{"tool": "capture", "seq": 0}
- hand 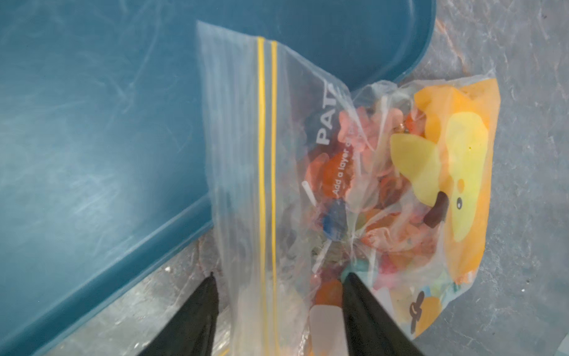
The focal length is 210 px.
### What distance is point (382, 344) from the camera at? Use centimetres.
6.4 centimetres

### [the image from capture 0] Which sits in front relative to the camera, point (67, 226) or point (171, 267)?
point (67, 226)

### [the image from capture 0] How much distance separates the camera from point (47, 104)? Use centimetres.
7.3 centimetres

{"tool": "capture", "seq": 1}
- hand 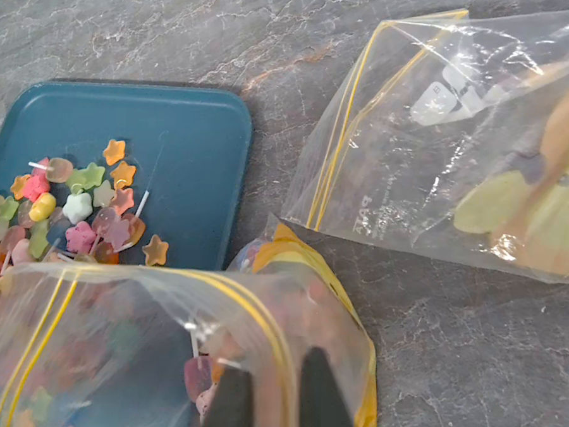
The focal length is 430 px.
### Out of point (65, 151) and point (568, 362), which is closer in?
point (568, 362)

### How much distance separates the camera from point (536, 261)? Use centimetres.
25.4 centimetres

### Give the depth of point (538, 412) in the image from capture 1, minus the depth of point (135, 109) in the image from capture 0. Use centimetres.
15.9 centimetres

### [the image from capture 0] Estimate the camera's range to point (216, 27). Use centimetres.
9.0 centimetres

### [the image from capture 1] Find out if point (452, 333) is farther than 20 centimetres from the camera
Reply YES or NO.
YES

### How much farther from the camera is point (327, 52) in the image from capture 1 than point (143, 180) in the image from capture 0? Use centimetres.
23.8 centimetres

